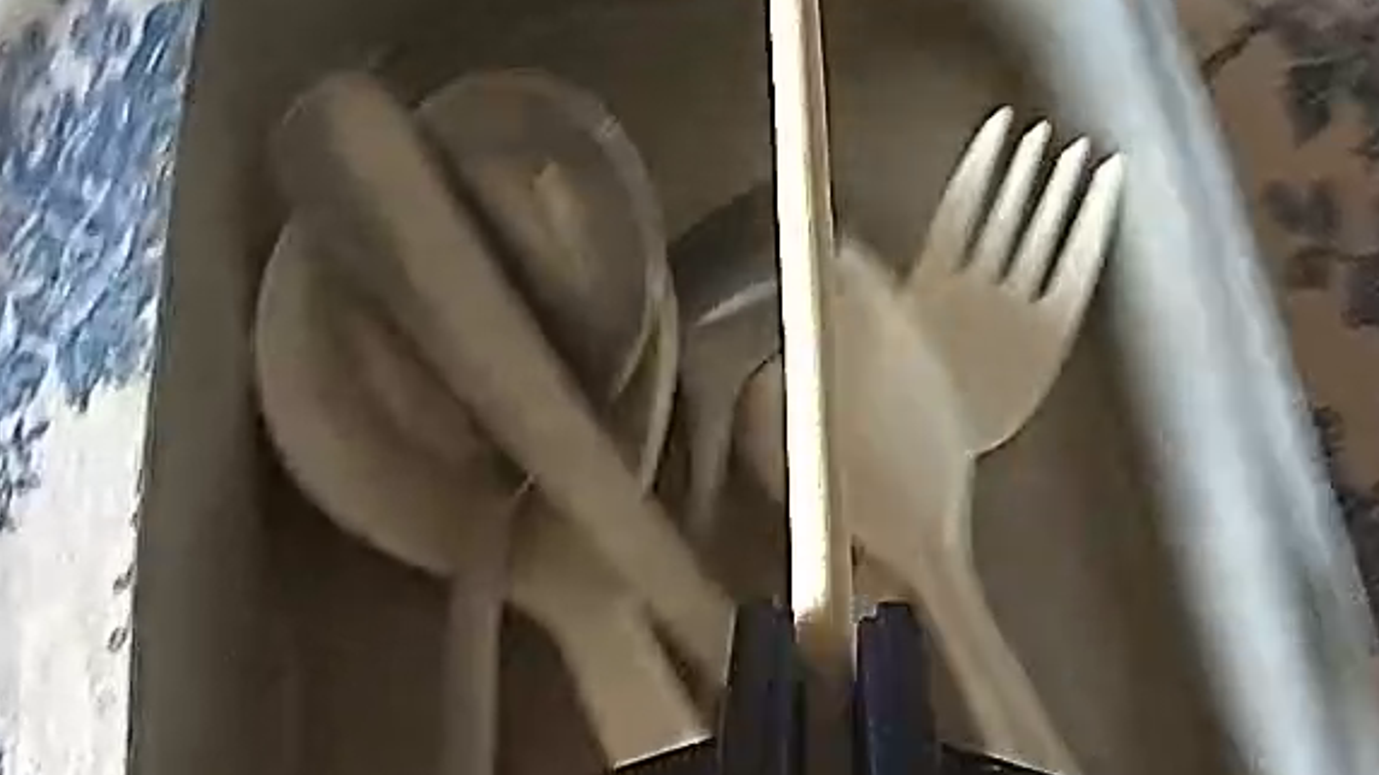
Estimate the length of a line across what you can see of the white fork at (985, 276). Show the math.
Physical size ≈ 2.5 cm
Edge pixels: (920, 252), (1084, 315)
Apparent size = √((1084 − 920)² + (315 − 252)²) = 176 px
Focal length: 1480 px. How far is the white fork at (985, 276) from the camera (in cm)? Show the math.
Distance = focal length × physical size / apparent size = 1480 × 2.5 / 176 = 21.0 cm
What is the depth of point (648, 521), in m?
0.17
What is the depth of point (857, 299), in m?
0.20
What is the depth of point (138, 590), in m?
0.13
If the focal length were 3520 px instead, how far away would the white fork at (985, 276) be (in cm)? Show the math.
Distance = focal length × physical size / apparent size = 3520 × 2.5 / 176 = 50.0 cm
